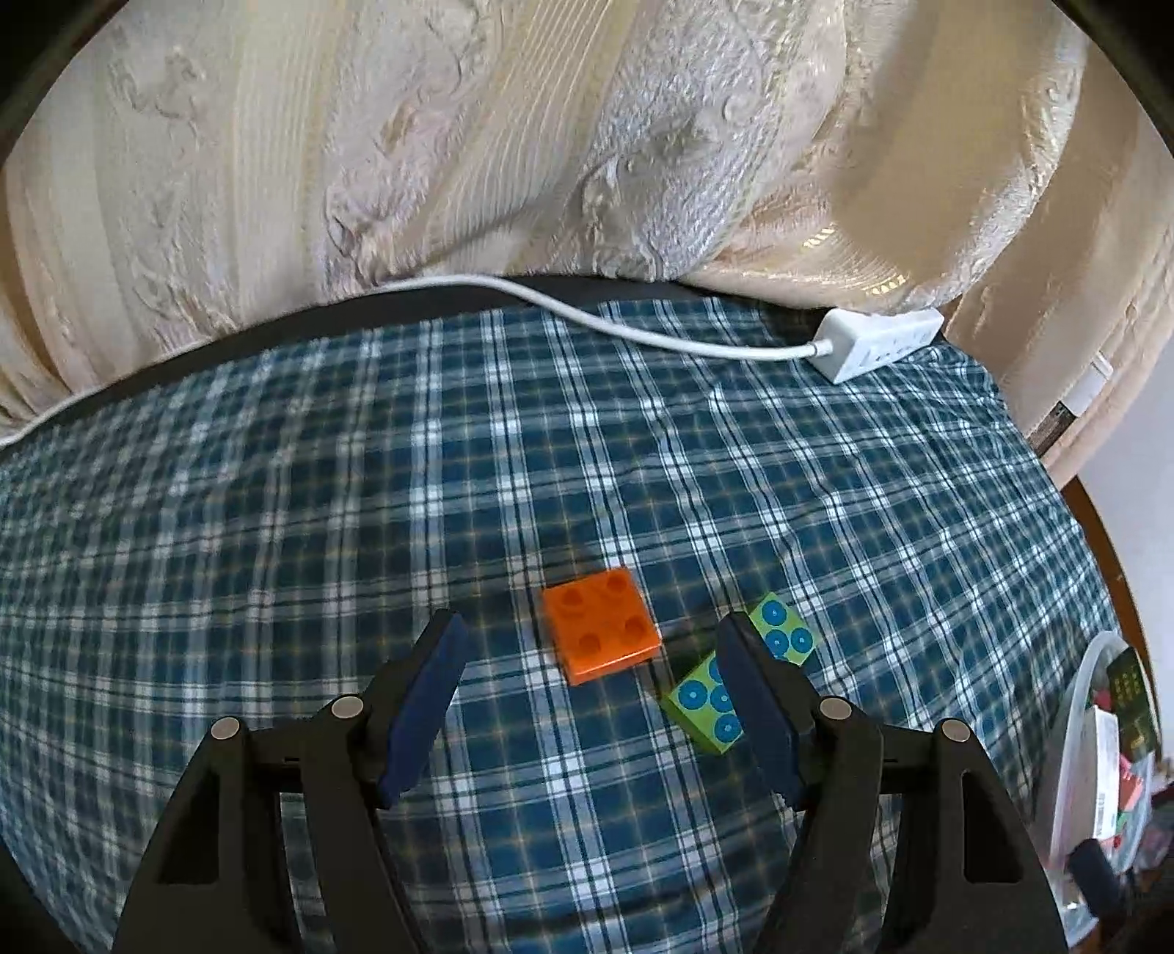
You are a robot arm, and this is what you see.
To slide the white power strip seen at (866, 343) until it touches the orange block seen at (601, 624), which way, left or right, must the white power strip be pushed as seen in the image?
=> left
The arm nudges the orange block seen at (601, 624) directly toward the white power strip. In which image direction does the orange block seen at (601, 624) move, left or right?
=> right
Sweeping your gaze down the frame from its upper edge, which would you notice first, the white power strip or the green studded brick seen at (698, 704)?
=> the white power strip
